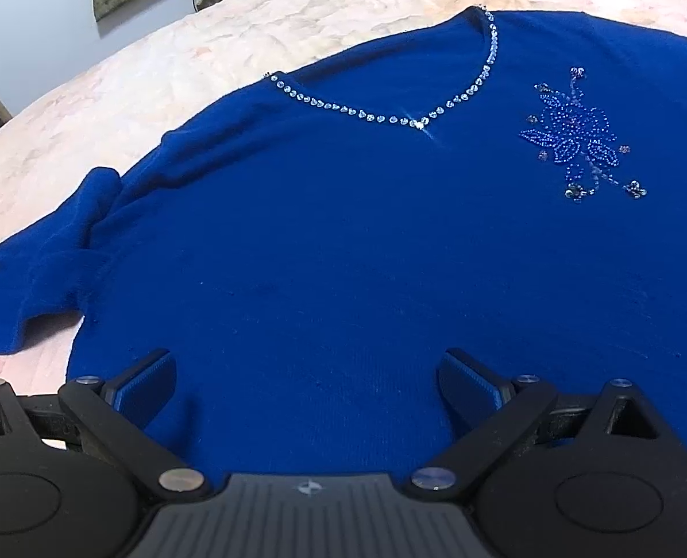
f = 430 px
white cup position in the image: No white cup in this image
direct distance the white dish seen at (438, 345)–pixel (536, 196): Not in the image
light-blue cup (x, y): No light-blue cup in view
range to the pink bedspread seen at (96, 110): 0.40 meters
